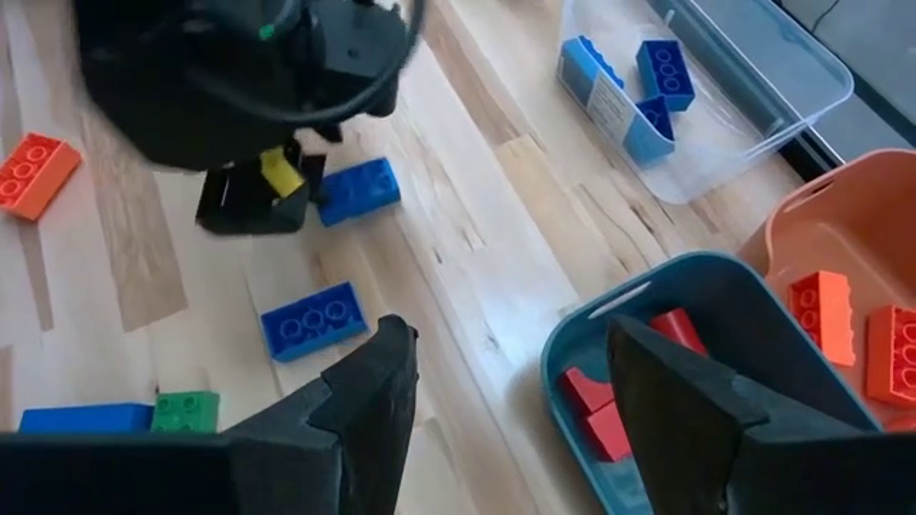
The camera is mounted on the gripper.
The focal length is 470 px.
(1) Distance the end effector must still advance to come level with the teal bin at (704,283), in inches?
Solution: Something like 6.9 in.
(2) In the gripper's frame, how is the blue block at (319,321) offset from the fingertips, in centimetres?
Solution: In the end effector's own frame, reaching the blue block at (319,321) takes a move of 11.1 cm to the left, 9.5 cm down and 18.9 cm forward.
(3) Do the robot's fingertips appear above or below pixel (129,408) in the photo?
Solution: In the photo, the robot's fingertips are above pixel (129,408).
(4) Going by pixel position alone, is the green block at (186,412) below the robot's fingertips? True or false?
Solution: True.
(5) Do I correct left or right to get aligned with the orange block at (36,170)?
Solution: Hmm, left.
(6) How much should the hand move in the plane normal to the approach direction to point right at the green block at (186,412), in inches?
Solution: Go 7.4 in to the left and 5.4 in down.
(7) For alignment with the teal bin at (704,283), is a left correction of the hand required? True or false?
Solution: False.
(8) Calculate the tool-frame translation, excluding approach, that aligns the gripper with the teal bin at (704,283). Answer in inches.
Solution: The in-plane displacement from the gripper axis to the teal bin at (704,283) amounts to 5.6 in to the right and 2.4 in down.
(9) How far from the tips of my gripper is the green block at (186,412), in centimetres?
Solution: Roughly 27.2 cm.
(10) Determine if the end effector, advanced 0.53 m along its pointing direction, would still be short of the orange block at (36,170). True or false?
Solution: False.
